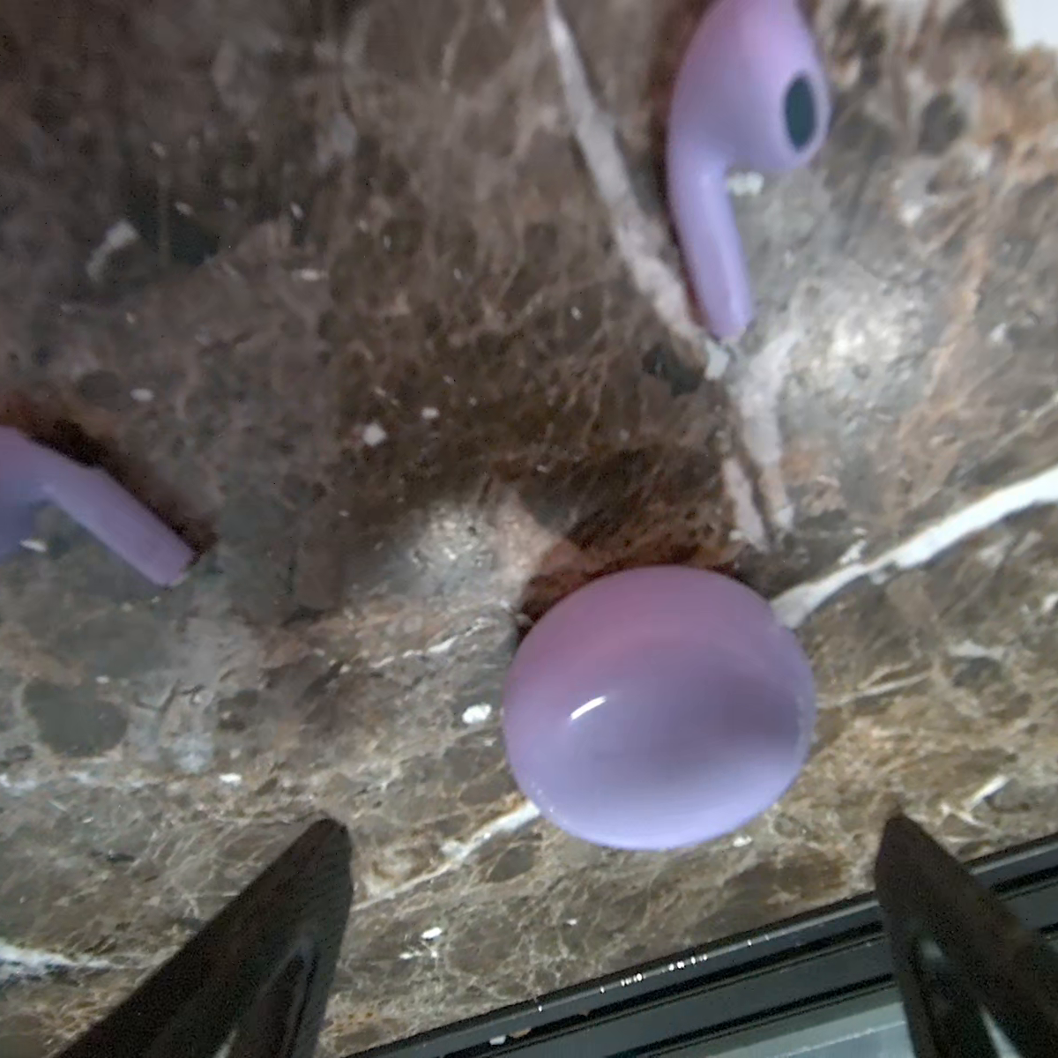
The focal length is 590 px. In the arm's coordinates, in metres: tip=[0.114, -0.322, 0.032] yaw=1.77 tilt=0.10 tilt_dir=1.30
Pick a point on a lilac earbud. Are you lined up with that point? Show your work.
Lilac earbud: pixel (749, 104)
Where the gripper would land: (599, 839)
Offset right in the picture: about 0.014 m
Offset up in the picture: about 0.095 m
Picture right, in the arm's axes = (cos(yaw), sin(yaw)) = (cos(1.77), sin(1.77)) = (-0.198, 0.980)
Picture up, in the arm's axes = (-sin(yaw), cos(yaw)) = (-0.980, -0.198)
Move = offset right * picture right + offset up * picture up = 0.014 * (-0.198, 0.980) + 0.095 * (-0.980, -0.198) = (-0.096, -0.005) m
Target = tip + move = (0.114, -0.322) + (-0.096, -0.005) = (0.018, -0.327) m
Distance to move = sqrt((-0.096)^2 + (-0.005)^2) = 0.096 m
Lined up (within 0.02 m)? 0.096 >= 0.02, so no
